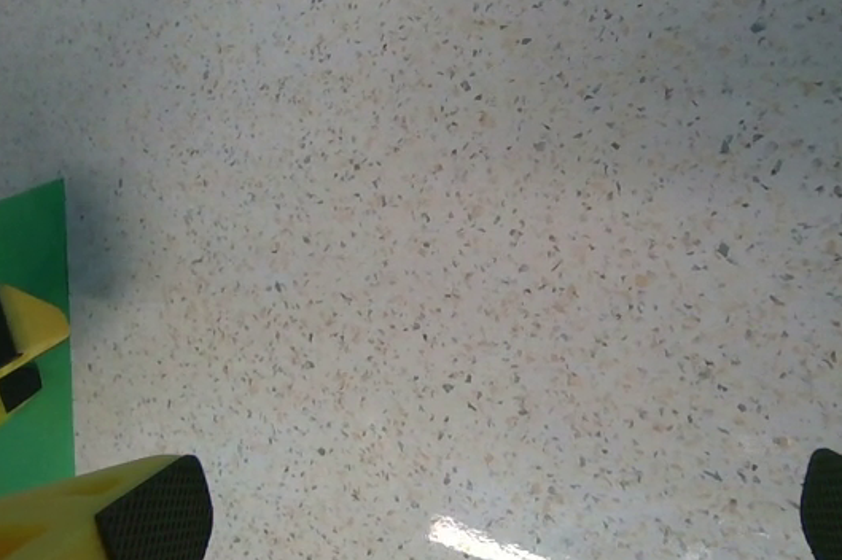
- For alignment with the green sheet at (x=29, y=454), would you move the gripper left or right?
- left
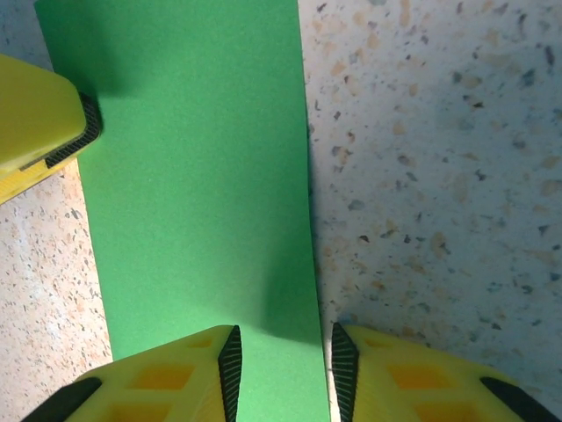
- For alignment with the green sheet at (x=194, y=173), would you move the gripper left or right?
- left
